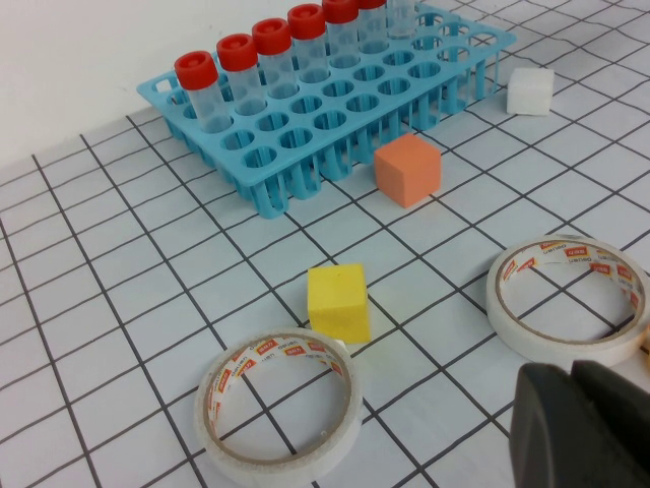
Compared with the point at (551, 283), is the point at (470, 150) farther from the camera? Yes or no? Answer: Yes.
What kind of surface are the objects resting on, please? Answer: They are resting on a white surface marked with a grid of black lines.
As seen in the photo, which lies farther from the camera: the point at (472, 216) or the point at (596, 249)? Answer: The point at (472, 216).
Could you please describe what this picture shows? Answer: A blue rack holding red-capped tubes sits near some colored cubes and rolls of tape, with part of a dark gripper visible at the lower right.
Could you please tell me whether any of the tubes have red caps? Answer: Yes, several of the tubes have red caps.
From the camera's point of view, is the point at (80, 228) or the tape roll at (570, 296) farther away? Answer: The point at (80, 228).
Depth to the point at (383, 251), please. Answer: ~432 mm.
